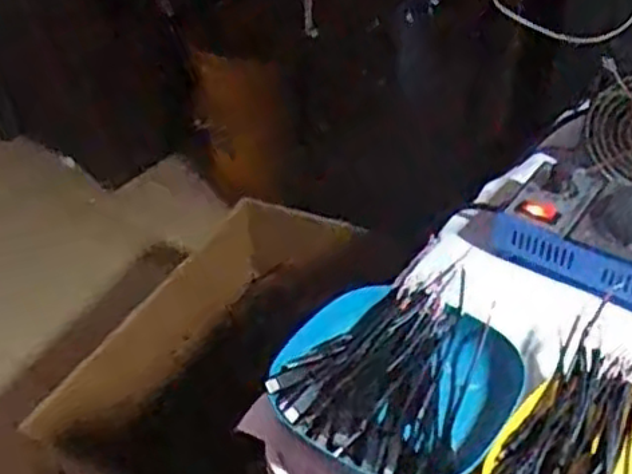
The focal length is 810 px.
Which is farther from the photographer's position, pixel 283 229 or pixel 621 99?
pixel 283 229

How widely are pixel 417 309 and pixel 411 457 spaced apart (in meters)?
0.101

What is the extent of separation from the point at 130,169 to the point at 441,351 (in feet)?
3.911

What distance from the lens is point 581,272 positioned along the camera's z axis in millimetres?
569

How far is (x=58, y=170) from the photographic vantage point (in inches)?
63.94

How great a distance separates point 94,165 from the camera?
1604 mm

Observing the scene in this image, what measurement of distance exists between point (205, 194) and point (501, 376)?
1048 mm

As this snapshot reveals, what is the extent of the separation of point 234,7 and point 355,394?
2.954 ft

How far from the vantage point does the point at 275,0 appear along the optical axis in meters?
1.241

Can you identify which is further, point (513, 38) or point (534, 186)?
point (513, 38)

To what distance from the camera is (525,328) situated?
0.552m

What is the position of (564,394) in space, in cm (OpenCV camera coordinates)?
(14.6, 9.3, 46.9)

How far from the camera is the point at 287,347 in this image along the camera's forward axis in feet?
1.635

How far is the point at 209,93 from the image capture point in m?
1.389

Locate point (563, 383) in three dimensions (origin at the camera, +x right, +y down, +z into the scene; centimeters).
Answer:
(14.7, 8.7, 47.3)

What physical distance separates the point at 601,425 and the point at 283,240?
0.699 m

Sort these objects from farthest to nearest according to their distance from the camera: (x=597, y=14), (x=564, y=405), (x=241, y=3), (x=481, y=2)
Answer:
(x=241, y=3)
(x=481, y=2)
(x=597, y=14)
(x=564, y=405)

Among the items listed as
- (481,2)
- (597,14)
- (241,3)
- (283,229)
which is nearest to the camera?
(597,14)

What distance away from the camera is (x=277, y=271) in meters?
1.135

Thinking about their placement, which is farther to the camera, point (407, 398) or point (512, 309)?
point (512, 309)

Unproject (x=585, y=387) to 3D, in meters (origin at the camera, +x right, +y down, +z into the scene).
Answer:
(0.159, 0.089, 0.470)

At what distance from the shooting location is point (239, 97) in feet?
4.506

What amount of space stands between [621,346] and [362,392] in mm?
166
